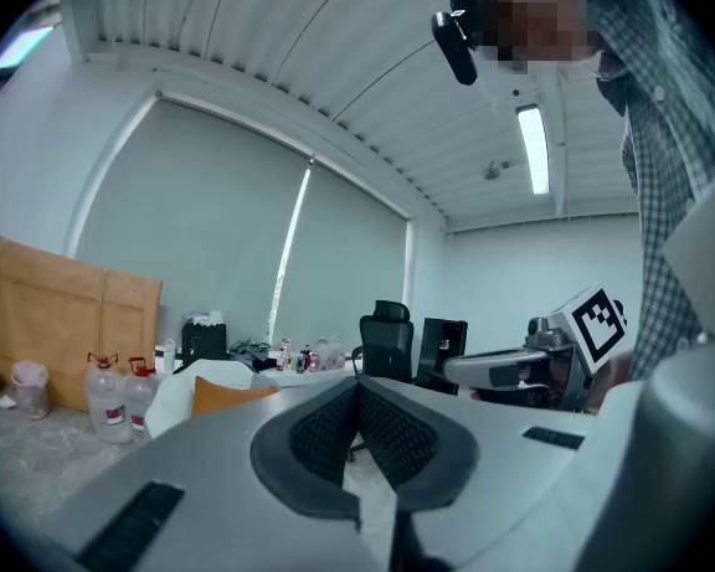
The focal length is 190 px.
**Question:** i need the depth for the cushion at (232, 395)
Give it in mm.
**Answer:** Roughly 853 millimeters.

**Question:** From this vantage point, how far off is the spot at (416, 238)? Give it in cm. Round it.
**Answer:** I'd say 270 centimeters.

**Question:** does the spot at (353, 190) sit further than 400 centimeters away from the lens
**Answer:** Nope

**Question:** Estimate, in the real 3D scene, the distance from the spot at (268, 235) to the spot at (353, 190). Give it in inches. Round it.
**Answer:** That's roughly 47 inches.

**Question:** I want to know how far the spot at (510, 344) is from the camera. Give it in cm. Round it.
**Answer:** That's 227 centimeters.

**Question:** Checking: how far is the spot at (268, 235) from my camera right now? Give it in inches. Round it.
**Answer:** Close to 61 inches.

